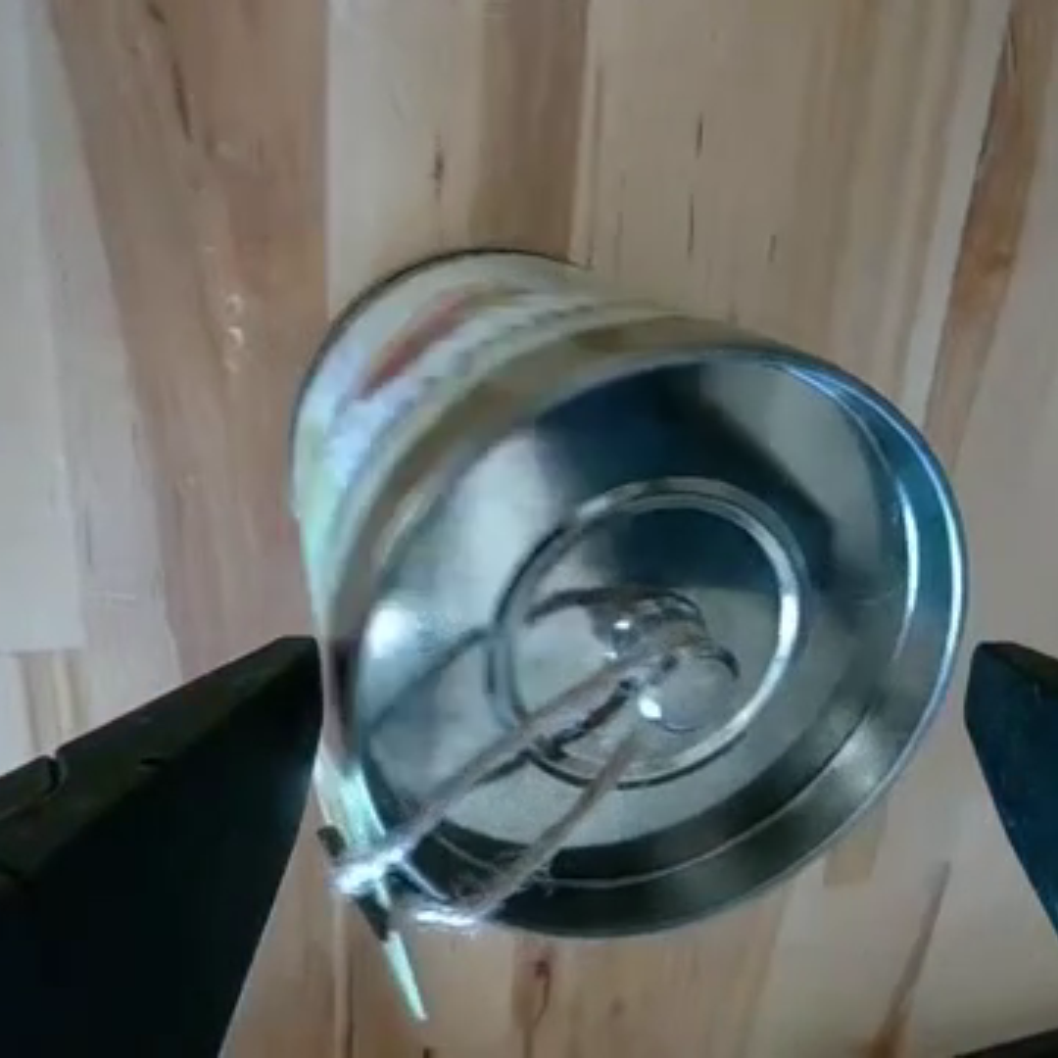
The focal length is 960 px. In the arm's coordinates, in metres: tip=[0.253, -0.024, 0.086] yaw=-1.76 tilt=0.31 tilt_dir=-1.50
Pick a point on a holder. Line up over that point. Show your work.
Holder: at (633, 662)
Spot straight below the gripper: (637, 687)
Gap right in the image ≈ -0.001 m
Gap up in the image ≈ 0.004 m
Image right, in the arm's axes = (cos(yaw), sin(yaw)) = (cos(-1.76), sin(-1.76)) = (-0.188, -0.982)
Image up, in the arm's axes = (-sin(yaw), cos(yaw)) = (0.982, -0.188)
Move = gap right · image right + gap up · image up = -0.001 · (-0.188, -0.982) + 0.004 · (0.982, -0.188) = (0.004, 0.000) m
New position = tip + move = (0.253, -0.024) + (0.004, 0.000) = (0.257, -0.024) m
Length of the move = √(0.004² + 0.000²) = 0.004 m
Lined up already (within 0.02 m)? 0.004 < 0.02, so yes
